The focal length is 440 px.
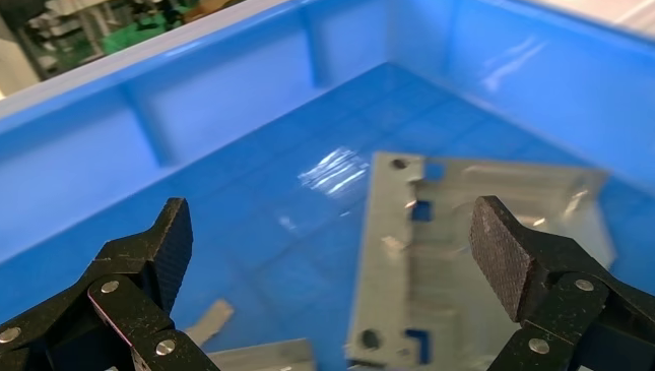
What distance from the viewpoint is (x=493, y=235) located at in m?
0.145

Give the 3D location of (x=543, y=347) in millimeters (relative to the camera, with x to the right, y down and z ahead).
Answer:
(41, 30, 86)

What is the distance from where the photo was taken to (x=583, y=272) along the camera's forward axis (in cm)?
11.3

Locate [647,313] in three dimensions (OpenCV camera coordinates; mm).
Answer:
(69, 28, 100)

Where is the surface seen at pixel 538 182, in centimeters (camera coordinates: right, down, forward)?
(11.4, -0.2, 24.8)

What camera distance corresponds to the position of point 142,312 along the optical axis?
0.309 ft

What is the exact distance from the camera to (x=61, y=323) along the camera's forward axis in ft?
0.308

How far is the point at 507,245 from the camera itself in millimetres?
135

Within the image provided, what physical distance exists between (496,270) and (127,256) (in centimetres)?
11.0

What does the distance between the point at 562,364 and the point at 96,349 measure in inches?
3.85

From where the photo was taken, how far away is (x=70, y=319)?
97 mm

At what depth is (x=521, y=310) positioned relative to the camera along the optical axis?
0.128m

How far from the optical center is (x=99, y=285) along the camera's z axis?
10.2 centimetres

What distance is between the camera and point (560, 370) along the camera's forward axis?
0.081m
